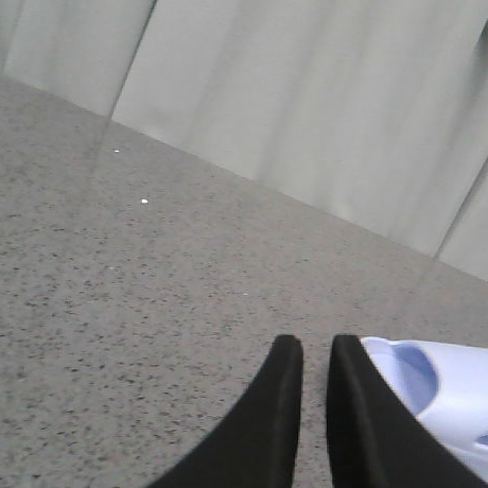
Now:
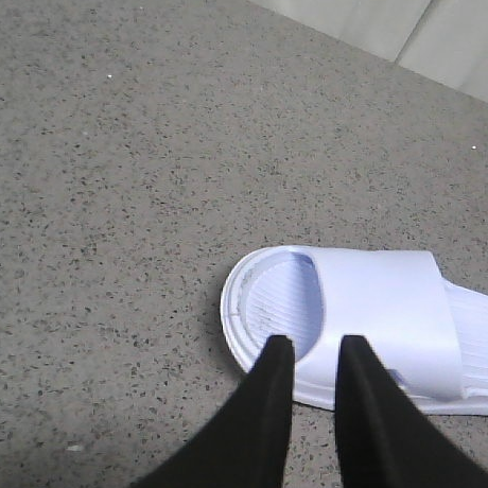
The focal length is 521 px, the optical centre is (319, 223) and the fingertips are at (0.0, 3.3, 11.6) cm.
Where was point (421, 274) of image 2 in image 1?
out of view
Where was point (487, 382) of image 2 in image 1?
out of view
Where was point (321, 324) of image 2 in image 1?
[436, 386]
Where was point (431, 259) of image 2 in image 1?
out of view
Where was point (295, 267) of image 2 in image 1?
[394, 362]
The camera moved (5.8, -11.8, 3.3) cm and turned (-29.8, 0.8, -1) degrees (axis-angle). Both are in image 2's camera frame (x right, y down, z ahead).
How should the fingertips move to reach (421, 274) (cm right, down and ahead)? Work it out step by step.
In image 1: out of view, so can't triangulate
Depth ~ 30.7 cm
Right of the camera = (x - centre x) * depth / focal length = (421 - 319) * 30.7 / 521 = 6.0 cm
Down from the camera = (y - centre y) * depth / focal length = (274 - 223) * 30.7 / 521 = 3.0 cm
From the fingertips = (right, down, depth) - fingertips = (6.0, 3.0, 30.7) - (0.0, 3.3, 11.6) = (6.0, -0.3, 19.1) cm
Is that point where the fingertips would close? no
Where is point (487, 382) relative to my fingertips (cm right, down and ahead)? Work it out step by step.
In image 1: out of view, so can't triangulate
Depth ~ 31.0 cm
Right of the camera ~ 9.9 cm
Down from the camera ~ 9.3 cm
From the fingertips = (right, down, depth) - fingertips = (9.9, 9.3, 31.0) - (0.0, 3.3, 11.6) = (9.9, 6.0, 19.4) cm
Is that point where the fingertips would close? no
